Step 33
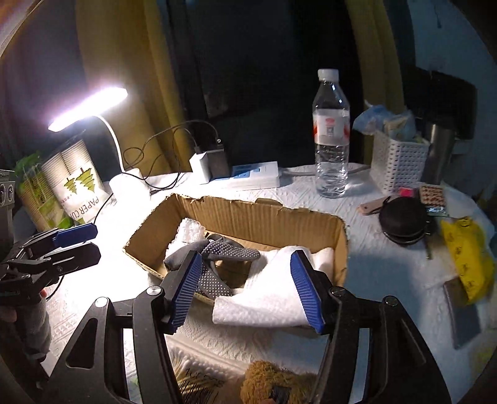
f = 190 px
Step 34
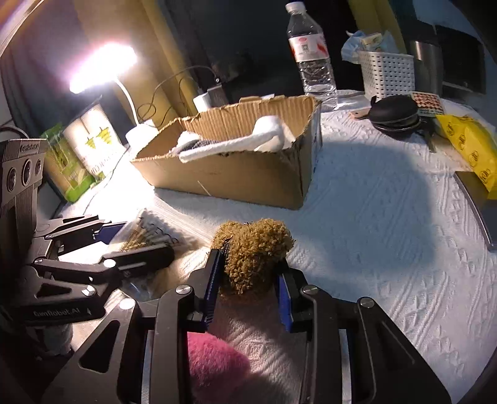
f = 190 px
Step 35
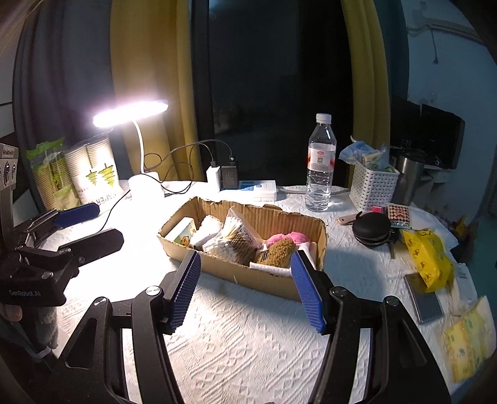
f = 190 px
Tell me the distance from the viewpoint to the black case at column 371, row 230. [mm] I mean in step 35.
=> about 304 millimetres
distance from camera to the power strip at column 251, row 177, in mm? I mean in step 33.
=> about 385 millimetres
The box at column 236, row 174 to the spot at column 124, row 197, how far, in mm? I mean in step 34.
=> about 273 millimetres
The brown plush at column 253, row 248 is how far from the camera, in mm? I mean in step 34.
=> about 97 millimetres
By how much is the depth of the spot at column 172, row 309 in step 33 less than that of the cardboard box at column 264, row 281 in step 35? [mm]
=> 168 millimetres
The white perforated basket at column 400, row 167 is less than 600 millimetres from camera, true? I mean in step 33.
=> yes
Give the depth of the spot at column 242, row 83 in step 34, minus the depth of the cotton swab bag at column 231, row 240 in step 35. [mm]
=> 478 millimetres
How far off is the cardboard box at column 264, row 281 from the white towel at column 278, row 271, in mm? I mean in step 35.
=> about 34 millimetres
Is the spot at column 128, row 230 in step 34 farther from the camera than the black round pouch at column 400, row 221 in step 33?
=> no
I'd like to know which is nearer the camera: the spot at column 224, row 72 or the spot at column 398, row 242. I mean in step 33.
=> the spot at column 398, row 242
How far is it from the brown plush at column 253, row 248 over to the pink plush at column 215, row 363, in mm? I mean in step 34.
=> about 69 millimetres
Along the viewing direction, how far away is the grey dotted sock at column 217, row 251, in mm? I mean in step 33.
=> about 223 millimetres
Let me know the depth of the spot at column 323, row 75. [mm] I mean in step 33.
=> about 223 millimetres
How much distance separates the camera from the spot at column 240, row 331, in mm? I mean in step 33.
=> about 177 millimetres
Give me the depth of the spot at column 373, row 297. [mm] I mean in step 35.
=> about 224 millimetres
